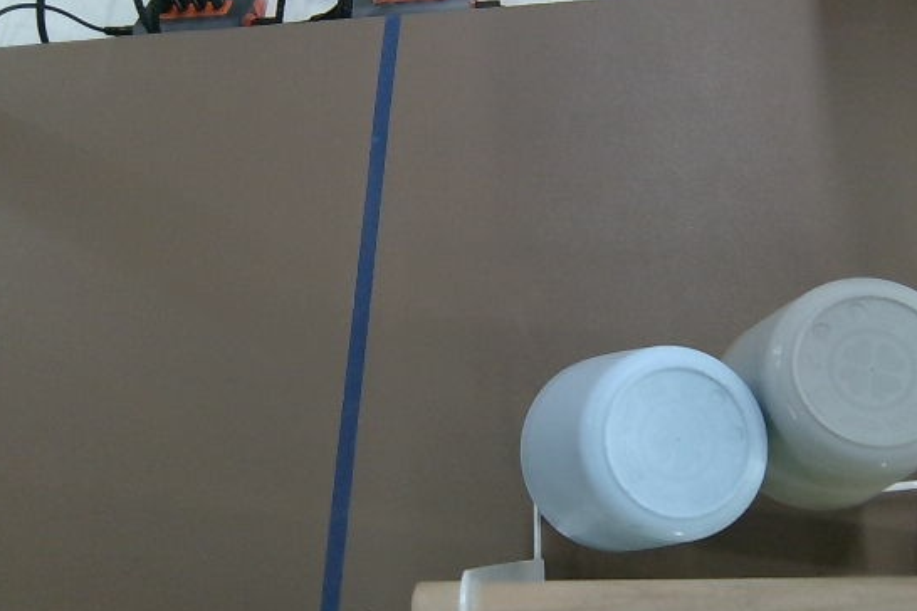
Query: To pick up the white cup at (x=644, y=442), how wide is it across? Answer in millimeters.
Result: 57 mm
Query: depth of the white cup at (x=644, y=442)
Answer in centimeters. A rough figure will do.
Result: 23 cm
